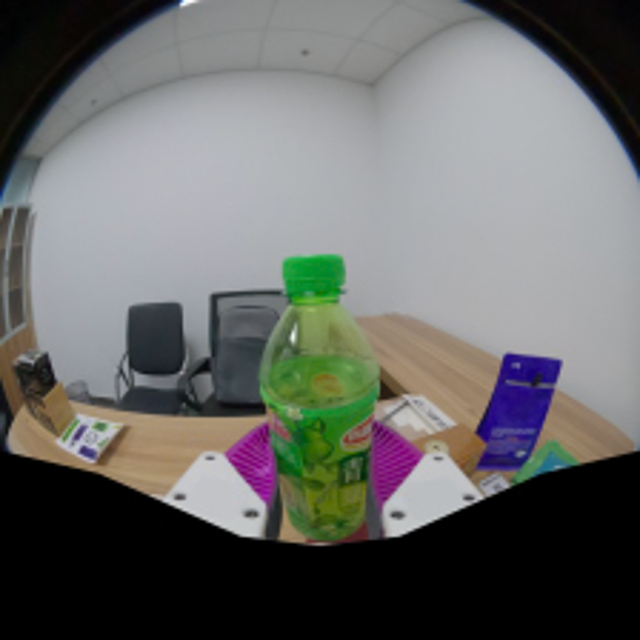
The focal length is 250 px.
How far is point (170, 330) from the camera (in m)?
1.132
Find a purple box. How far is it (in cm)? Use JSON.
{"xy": [521, 407], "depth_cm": 25.3}
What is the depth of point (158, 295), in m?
1.291
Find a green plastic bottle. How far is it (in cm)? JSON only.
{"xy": [318, 387], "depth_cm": 8.9}
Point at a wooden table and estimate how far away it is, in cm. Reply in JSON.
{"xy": [430, 358], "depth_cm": 74.5}
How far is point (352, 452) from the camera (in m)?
0.096
